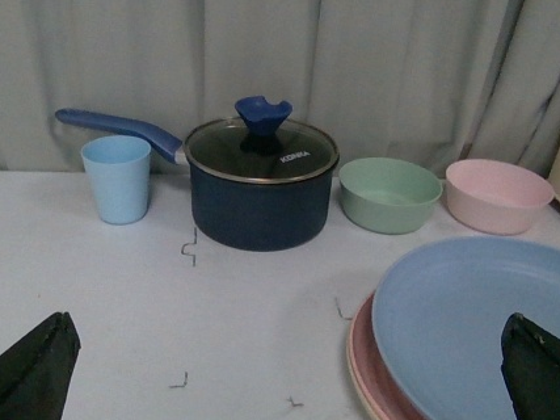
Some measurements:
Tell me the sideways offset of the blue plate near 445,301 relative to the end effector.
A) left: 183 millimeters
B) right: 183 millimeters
B) right: 183 millimeters
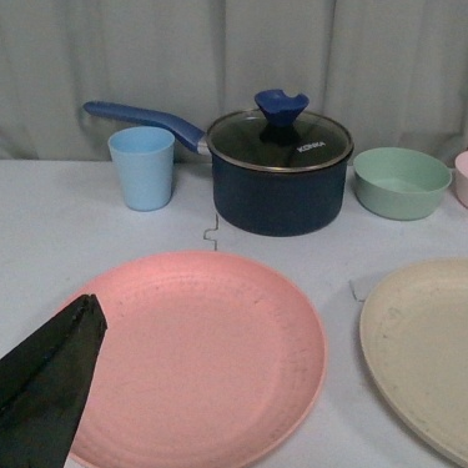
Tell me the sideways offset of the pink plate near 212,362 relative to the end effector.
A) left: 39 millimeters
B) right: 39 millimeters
A) left: 39 millimeters
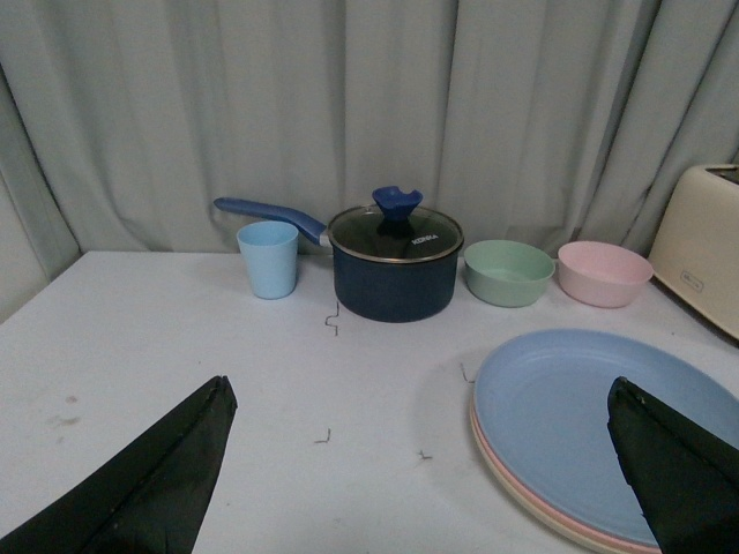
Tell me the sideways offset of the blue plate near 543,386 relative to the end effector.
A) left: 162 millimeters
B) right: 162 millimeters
B) right: 162 millimeters
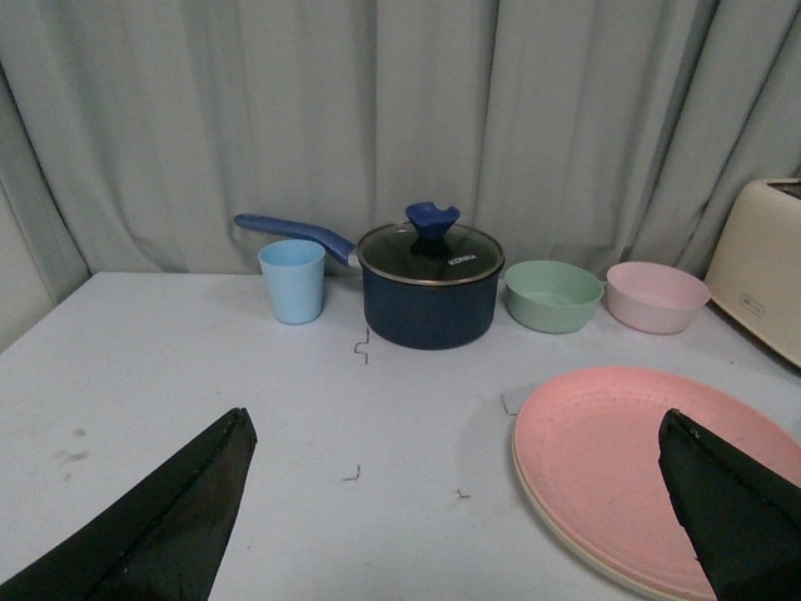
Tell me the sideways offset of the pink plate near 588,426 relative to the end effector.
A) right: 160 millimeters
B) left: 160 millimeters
A) right: 160 millimeters
